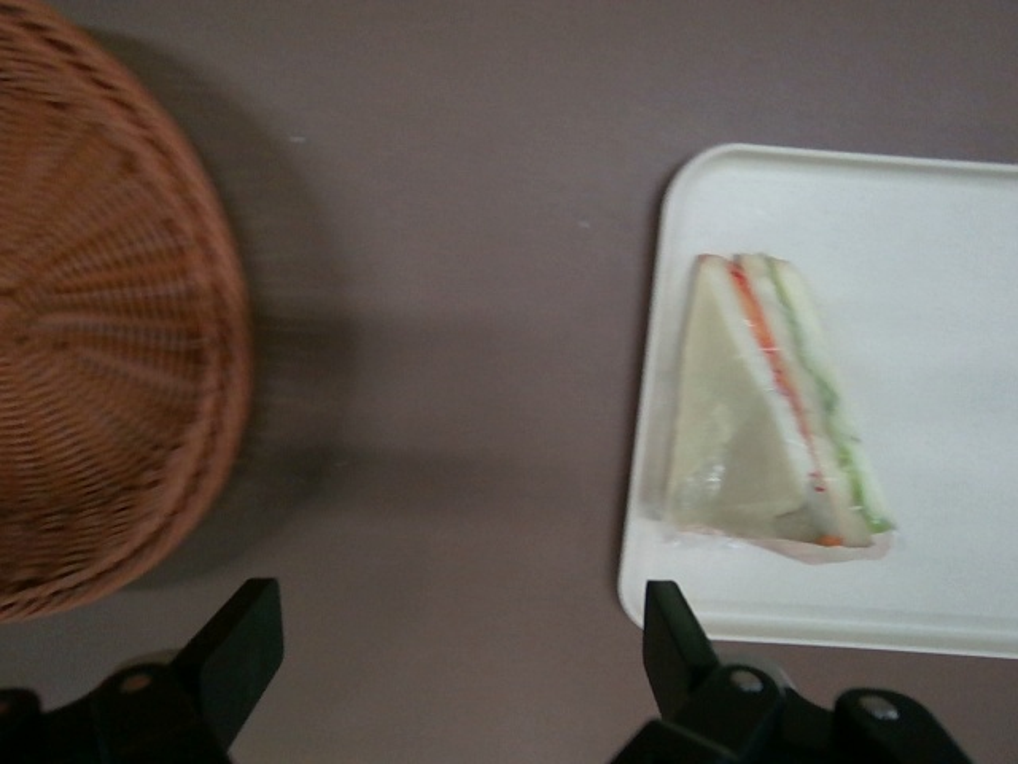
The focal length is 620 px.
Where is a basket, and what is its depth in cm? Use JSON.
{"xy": [124, 330], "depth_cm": 30.8}
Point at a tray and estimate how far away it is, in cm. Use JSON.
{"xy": [902, 245], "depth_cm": 31.3}
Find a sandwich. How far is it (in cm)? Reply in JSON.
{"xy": [769, 460], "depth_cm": 27.6}
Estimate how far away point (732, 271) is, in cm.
31.0
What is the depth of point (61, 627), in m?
0.360
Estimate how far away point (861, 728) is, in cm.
9.1
